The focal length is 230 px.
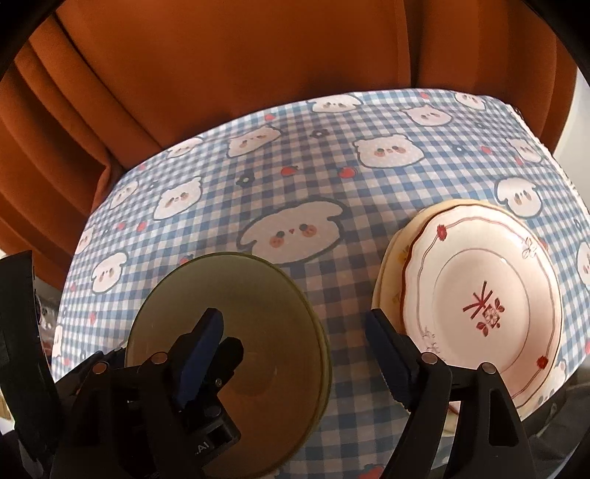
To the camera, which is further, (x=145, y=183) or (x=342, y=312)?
(x=145, y=183)

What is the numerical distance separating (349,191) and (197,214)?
0.208 m

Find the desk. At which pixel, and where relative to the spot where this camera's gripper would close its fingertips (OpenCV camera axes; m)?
[332,177], offset (0.048, -0.133, 0.145)

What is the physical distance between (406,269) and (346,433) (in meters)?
0.140

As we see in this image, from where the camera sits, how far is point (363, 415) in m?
0.144

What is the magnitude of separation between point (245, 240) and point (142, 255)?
176 millimetres

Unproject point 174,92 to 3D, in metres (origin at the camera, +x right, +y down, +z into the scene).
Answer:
(-0.243, -0.329, 0.331)

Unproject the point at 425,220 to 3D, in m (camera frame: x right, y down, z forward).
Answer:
(0.109, -0.027, 0.164)

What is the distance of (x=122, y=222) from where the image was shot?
351 millimetres

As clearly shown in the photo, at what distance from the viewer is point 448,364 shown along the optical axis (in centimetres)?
12.2

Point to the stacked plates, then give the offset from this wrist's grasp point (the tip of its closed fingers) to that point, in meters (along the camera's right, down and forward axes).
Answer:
[479,301], offset (0.153, 0.004, 0.009)

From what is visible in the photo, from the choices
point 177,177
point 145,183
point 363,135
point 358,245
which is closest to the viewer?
point 358,245

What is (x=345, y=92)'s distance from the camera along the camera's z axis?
383 millimetres

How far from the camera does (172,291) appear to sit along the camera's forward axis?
0.434 ft

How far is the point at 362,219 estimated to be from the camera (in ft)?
0.765

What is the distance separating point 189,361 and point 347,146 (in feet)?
1.061

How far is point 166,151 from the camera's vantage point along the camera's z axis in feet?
1.447

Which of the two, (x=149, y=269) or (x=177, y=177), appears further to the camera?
(x=177, y=177)

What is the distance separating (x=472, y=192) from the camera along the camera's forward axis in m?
0.216
